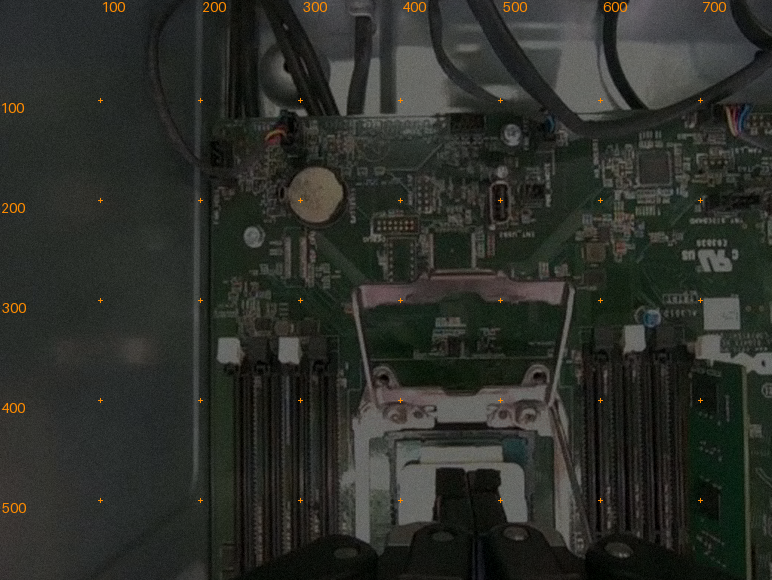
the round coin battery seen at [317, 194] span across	0.022 m
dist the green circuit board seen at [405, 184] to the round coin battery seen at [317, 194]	0.032 m
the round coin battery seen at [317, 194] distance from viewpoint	0.209 m
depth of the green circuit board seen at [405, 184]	0.215 m
